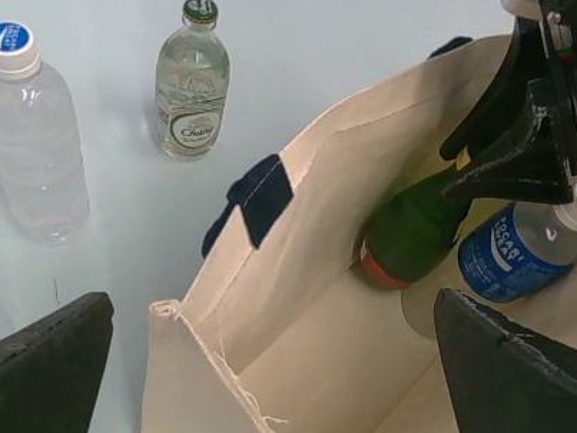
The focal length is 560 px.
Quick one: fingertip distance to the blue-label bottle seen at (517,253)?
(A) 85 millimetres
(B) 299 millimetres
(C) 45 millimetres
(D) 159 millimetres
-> B
